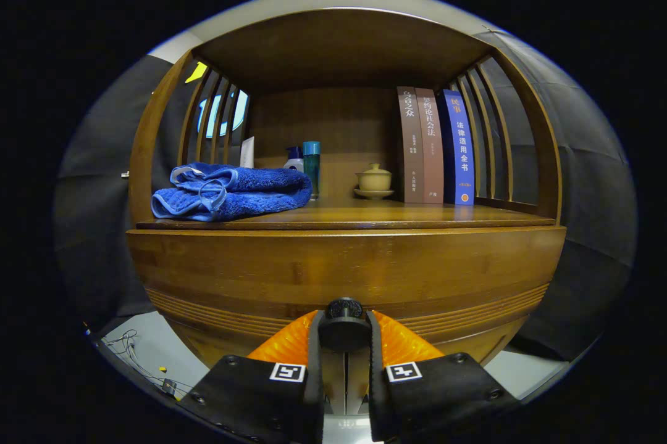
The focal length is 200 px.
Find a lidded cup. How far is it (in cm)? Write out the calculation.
Position in the image: (373, 179)
Opposite edges: (358, 182), (391, 180)
Apparent span = √((391 − 358)² + (182 − 180)²) = 33 px
Real span ≈ 6.8 cm
Distance = focal length × real span ÷ apparent span = 200 × 6.8 ÷ 33 = 41.2 cm
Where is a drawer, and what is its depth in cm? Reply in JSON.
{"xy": [343, 278], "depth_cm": 15.3}
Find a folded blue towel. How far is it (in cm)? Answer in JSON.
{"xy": [231, 191], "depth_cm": 17.4}
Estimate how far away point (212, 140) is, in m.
0.299
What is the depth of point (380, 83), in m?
0.394
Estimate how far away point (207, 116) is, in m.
0.253
